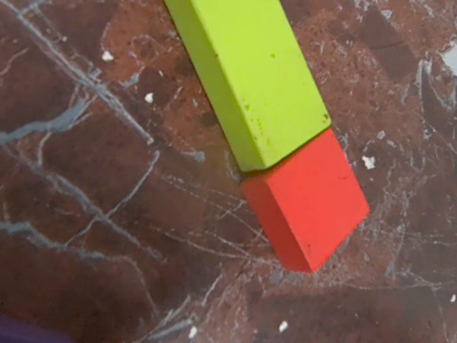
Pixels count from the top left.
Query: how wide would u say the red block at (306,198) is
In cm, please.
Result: ~3.2 cm.
